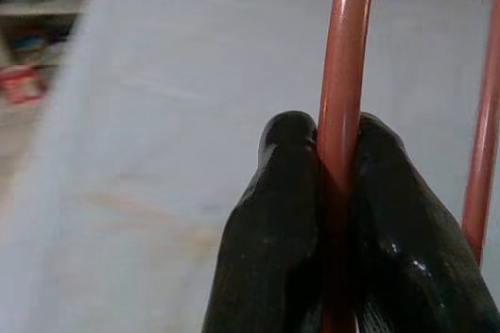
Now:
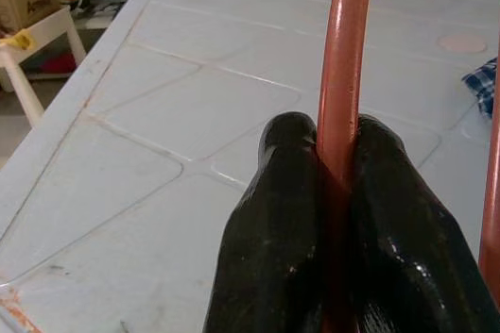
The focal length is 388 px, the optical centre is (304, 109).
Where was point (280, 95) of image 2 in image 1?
[275, 62]
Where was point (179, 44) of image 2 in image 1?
[167, 22]
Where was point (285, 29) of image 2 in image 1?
[262, 11]
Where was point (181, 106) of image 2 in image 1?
[192, 70]
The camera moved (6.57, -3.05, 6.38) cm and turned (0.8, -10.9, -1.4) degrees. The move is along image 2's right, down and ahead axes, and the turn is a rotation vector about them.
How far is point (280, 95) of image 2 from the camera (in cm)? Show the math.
Match in image 1: (275, 62)
Lens distortion: small
Corrected for the turn = (275, 62) rotated by (-0.8, 10.9, 1.4) degrees = (350, 68)
Disparity in x = 350 − 280 = 70 px
Pixels from centre = 350 − 304 = 46 px
Depth = (focal length × move right − pixels from centre × move ahead) ÷ disparity = (388 × 6.57 − 46 × 6.38) ÷ 70 = (2549.16 − 293.48) ÷ 70 = 2255.68 ÷ 70 = 32.2 cm
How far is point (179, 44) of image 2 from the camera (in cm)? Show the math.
Match in image 1: (167, 22)
Lens distortion: small
Corrected for the turn = (167, 22) rotated by (-0.8, 10.9, 1.4) degrees = (248, 29)
Disparity in x = 248 − 179 = 69 px
Pixels from centre = 248 − 304 = -56 px
Depth = (focal length × move right − pixels from centre × move ahead) ÷ disparity = (388 × 6.57 − (-56) × 6.38) ÷ 69 = (2549.16 − (-357.28)) ÷ 69 = 2906.44 ÷ 69 = 42.1 cm
